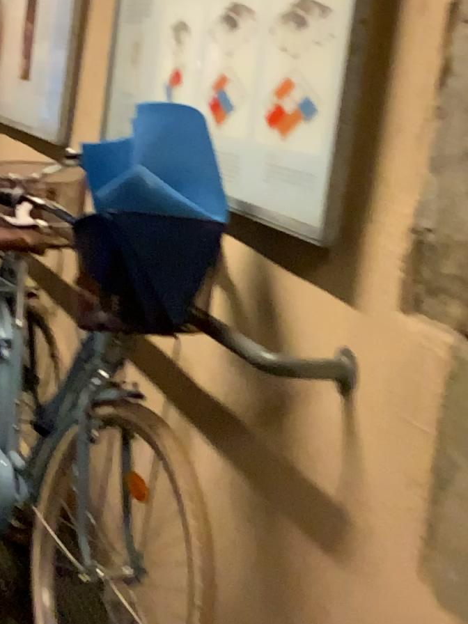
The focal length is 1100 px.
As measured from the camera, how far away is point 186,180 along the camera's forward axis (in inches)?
93.0

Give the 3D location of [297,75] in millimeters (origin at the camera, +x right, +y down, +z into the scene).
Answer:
(132, -502, 2303)

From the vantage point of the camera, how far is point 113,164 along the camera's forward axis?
7.57ft

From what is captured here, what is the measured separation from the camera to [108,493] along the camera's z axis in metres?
2.37

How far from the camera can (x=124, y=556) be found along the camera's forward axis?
91.3 inches

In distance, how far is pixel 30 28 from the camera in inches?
190

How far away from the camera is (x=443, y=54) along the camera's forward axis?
1.90 metres

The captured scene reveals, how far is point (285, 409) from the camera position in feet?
7.79

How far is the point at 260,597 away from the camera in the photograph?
243 cm

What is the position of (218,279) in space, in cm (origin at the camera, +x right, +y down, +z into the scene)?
(-4, -8, 260)

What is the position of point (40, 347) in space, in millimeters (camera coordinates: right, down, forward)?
(-518, 91, 3032)

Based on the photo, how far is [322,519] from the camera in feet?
7.19

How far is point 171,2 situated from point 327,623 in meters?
1.82
